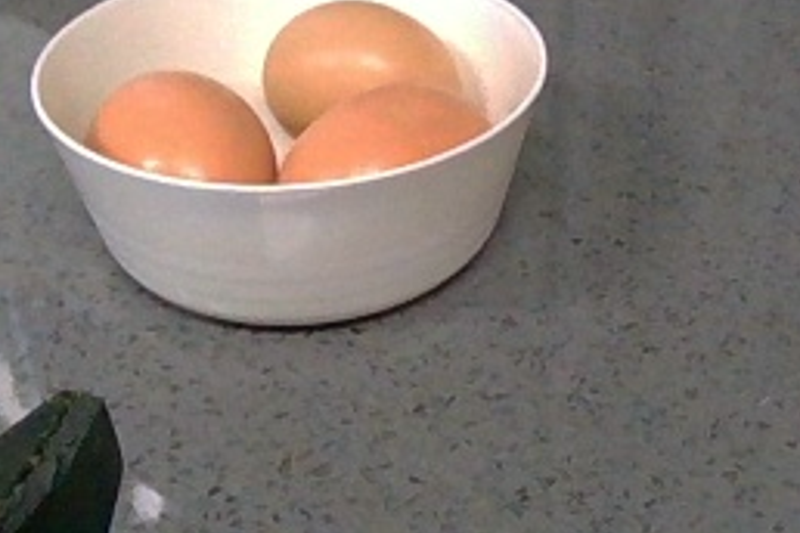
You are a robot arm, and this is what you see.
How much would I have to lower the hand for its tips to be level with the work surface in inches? To bring its tips level with the work surface, the hand must descend 4.3 inches.
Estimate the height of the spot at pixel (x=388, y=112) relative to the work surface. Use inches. Relative to the work surface, the height of the spot at pixel (x=388, y=112) is 1.8 inches.
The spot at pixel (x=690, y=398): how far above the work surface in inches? Measured up from the work surface, the spot at pixel (x=690, y=398) is at 0.0 inches.
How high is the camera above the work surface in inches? The lens's height over the work surface is 7.1 inches.
